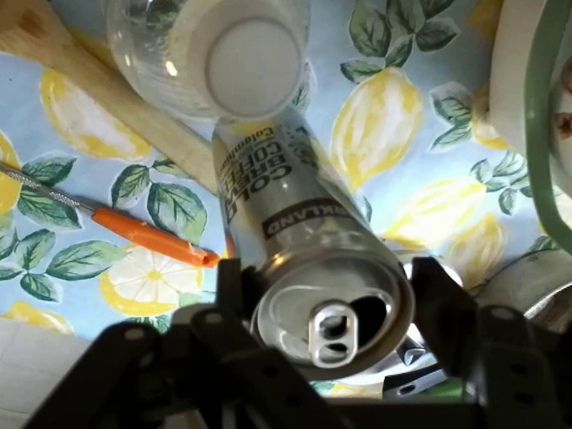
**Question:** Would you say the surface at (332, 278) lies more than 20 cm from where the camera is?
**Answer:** no

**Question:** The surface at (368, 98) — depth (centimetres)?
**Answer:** 37 cm

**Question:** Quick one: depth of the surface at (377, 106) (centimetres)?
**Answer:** 37 cm

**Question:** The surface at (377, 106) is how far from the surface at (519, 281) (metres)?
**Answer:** 0.25 m

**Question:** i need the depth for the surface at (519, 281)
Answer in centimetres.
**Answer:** 51 cm

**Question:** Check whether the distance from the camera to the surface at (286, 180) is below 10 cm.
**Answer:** no

